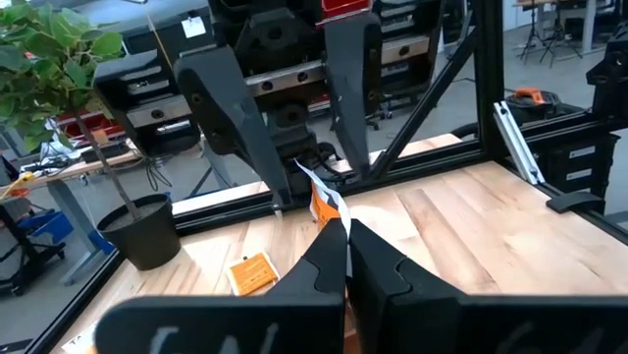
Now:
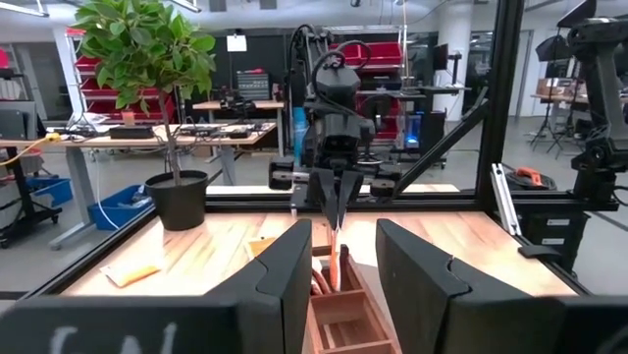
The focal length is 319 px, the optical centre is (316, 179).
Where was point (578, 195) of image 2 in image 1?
[599, 113]
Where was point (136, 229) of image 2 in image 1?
[105, 279]
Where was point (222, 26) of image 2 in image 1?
[174, 11]
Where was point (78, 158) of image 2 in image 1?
[61, 191]
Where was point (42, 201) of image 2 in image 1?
[42, 240]
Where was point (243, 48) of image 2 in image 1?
[202, 30]
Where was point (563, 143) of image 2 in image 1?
[555, 48]
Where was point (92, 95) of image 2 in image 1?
[62, 120]
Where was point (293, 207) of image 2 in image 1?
[277, 209]
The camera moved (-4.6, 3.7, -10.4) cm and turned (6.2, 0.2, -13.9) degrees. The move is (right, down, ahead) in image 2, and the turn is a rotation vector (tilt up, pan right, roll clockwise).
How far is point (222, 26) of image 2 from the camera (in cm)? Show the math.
Match in image 1: (174, 11)
Lens distortion: small
Corrected for the turn = (174, 11) rotated by (-6.2, -0.2, 13.9) degrees = (219, 25)
Disparity in x = 219 - 222 = -3 px, too small to triangulate
Depth by eye ≈ 467.6 cm
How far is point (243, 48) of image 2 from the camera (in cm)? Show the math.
Match in image 1: (202, 30)
Lens distortion: small
Corrected for the turn = (202, 30) rotated by (-6.2, -0.2, 13.9) degrees = (239, 48)
Disparity in x = 239 - 243 = -4 px, too small to triangulate
Depth by eye ≈ 411.8 cm
